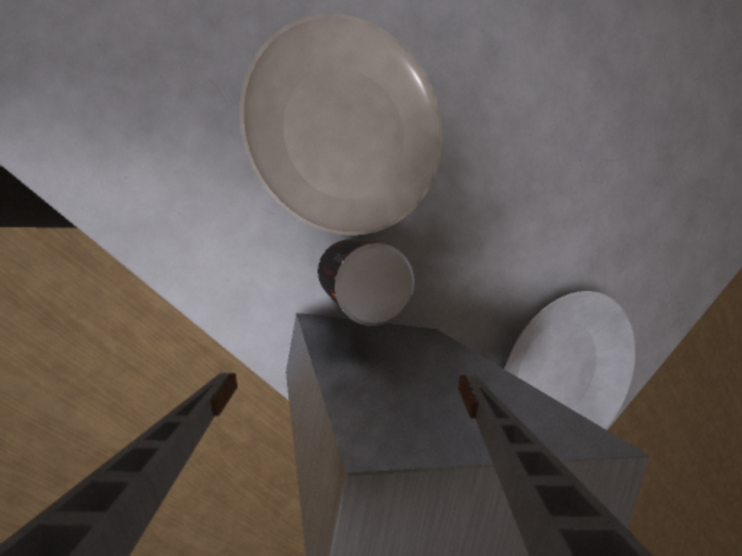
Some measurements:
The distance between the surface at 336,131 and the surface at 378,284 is 19.0 cm.
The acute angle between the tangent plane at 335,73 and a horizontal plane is 3°.
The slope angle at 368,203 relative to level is 19°.
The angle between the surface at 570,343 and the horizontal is 0°.
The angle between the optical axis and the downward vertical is 20°.
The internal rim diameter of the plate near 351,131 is 21.3 cm.
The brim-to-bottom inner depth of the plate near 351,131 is 1.8 cm.
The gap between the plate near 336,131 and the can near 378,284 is 0.5 cm.
